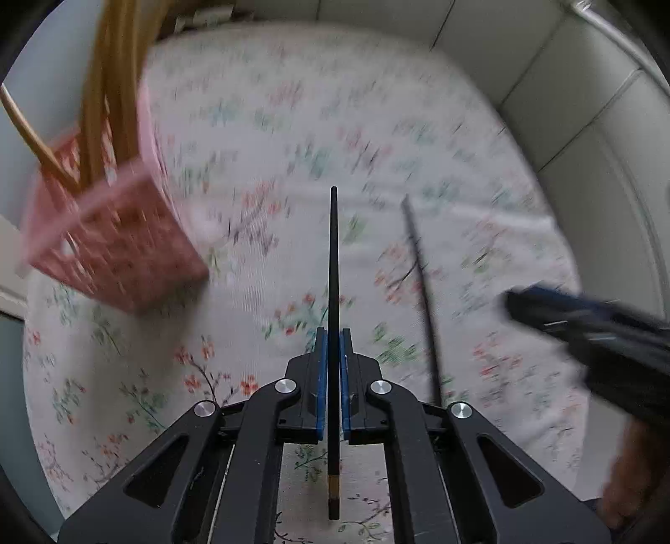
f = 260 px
Depth check: which is nearer the camera, the spot at <399, 207> or the spot at <442, 91>? Tell me briefly.
The nearer one is the spot at <399, 207>.
how much further back is the spot at <398, 229> compared to the spot at <340, 309>
(Unit: centimetres) Tell me briefly.
My estimate is 2.6 centimeters.
More than 50 centimeters between the camera and the spot at <376, 113>?
no
Does the camera see the spot at <506, 381> from a shorter distance than the spot at <368, 150>?
yes
